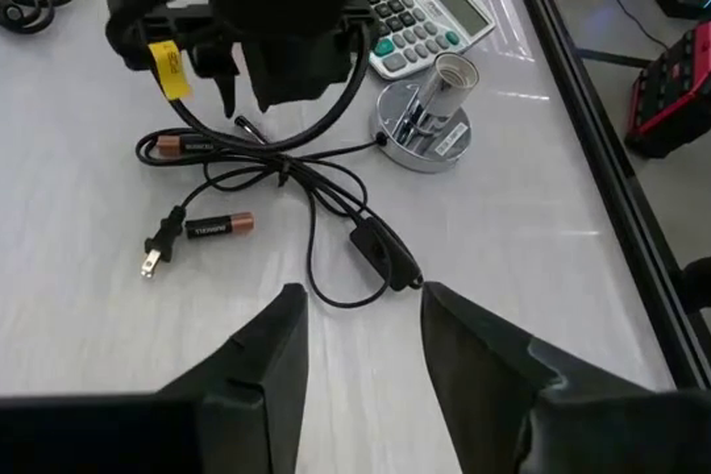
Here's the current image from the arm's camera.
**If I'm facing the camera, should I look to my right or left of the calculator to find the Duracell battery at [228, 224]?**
right

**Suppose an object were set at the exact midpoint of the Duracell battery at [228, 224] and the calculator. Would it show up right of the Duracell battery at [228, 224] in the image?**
yes

